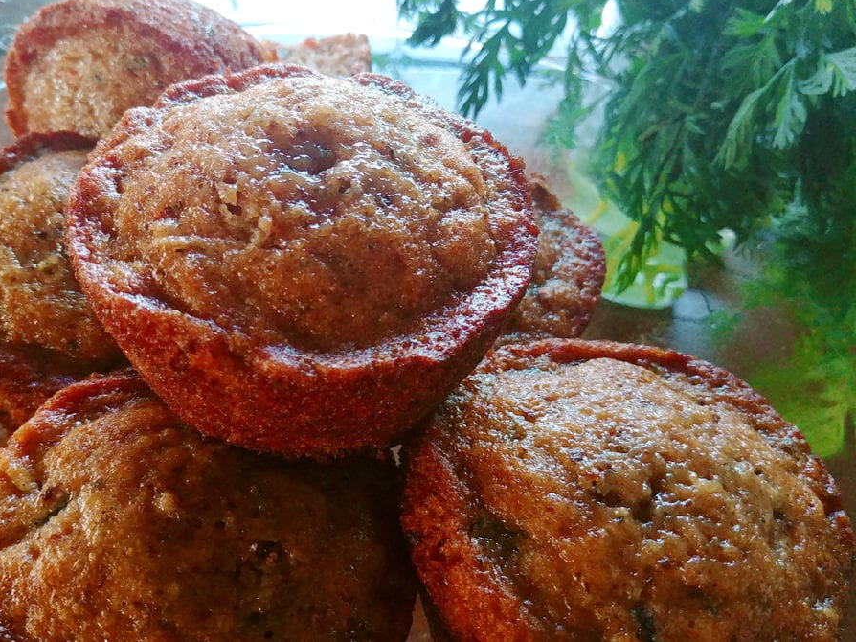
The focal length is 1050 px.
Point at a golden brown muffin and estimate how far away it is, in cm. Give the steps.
Location: (299, 254)
Edges: (68, 234), (527, 269)
Apparent size = sqrt((527 - 68)^2 + (269 - 234)^2) = 460 px
Actual size ≈ 7.0 cm
Distance = focal length * actual size / apparent size = 1050 * 7.0 / 460 = 16.0 cm
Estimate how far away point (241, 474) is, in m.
0.168
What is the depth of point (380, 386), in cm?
15.3
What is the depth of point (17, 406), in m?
0.197
